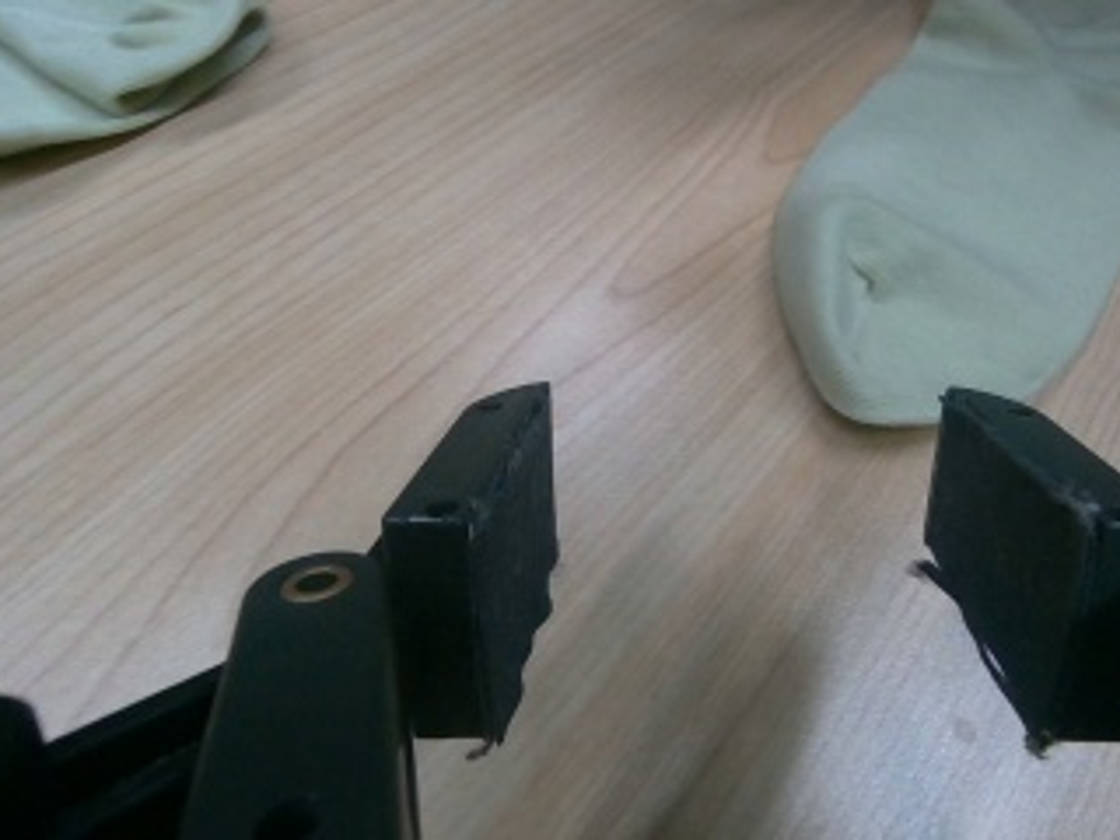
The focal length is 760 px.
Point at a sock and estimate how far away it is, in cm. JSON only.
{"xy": [971, 194], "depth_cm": 18.8}
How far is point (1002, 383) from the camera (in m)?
0.15
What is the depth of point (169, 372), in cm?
13.3
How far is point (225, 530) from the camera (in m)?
0.12
